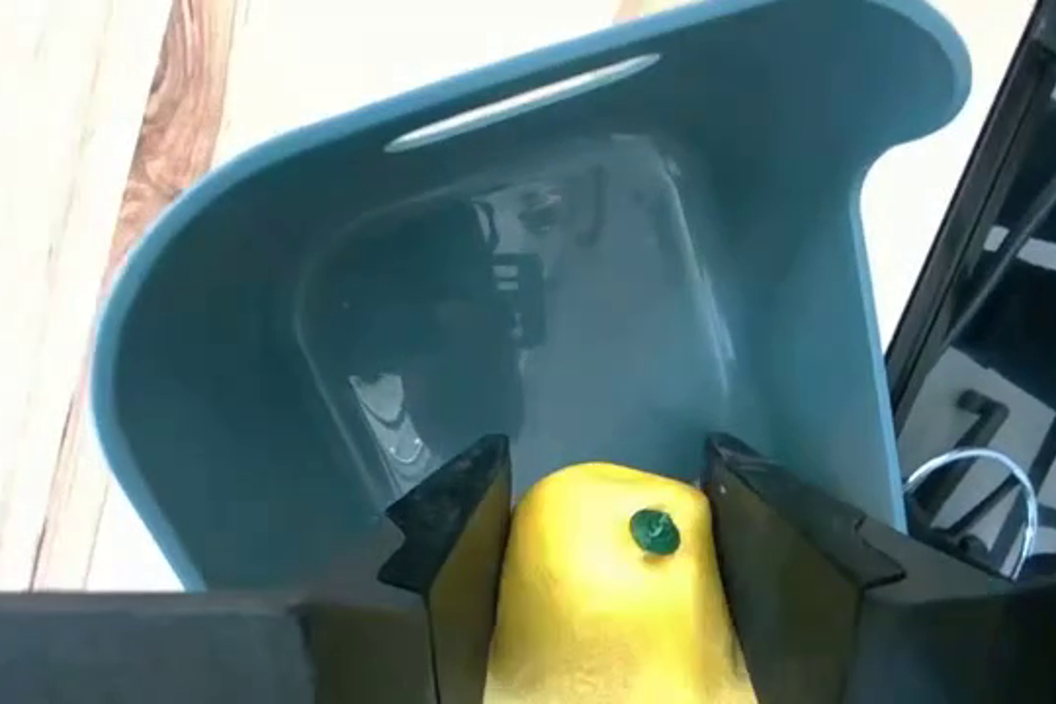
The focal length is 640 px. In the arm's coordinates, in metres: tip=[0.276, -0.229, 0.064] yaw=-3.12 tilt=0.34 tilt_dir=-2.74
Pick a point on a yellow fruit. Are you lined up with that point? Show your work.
Yellow fruit: at (613, 634)
Spot straight below the gripper: (611, 467)
Gap right in the picture: about -0.012 m
Gap up in the picture: about -0.010 m
Picture right, in the arm's axes = (cos(yaw), sin(yaw)) = (cos(-3.12), sin(-3.12)) = (-1.000, -0.022)
Picture up, in the arm's axes = (-sin(yaw), cos(yaw)) = (0.022, -1.000)
Move = gap right * picture right + gap up * picture up = -0.012 * (-1.000, -0.022) + (-0.010) * (0.022, -1.000) = (0.012, 0.010) m
Target = tip + move = (0.276, -0.229) + (0.012, 0.010) = (0.288, -0.219) m
Distance to move = sqrt(0.012^2 + 0.010^2) = 0.016 m
Lined up (within 0.02 m)? 0.016 < 0.02, so yes
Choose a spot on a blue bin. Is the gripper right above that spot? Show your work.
Blue bin: at (538, 255)
Spot straight below the gripper: (611, 467)
Gap right in the picture: about 0.008 m, ignoring height (the point only appears left of the landing spot because of the viewpoint)
Gap up in the picture: about 0.031 m
Picture right, in the arm's axes = (cos(yaw), sin(yaw)) = (cos(-3.12), sin(-3.12)) = (-1.000, -0.022)
Picture up, in the arm's axes = (-sin(yaw), cos(yaw)) = (0.022, -1.000)
Move = gap right * picture right + gap up * picture up = 0.008 * (-1.000, -0.022) + 0.031 * (0.022, -1.000) = (-0.007, -0.031) m
Target = tip + move = (0.276, -0.229) + (-0.007, -0.031) = (0.269, -0.260) m
Distance to move = sqrt((-0.007)^2 + (-0.031)^2) = 0.032 m
Lined up (within 0.02 m)? 0.032 >= 0.02, so no
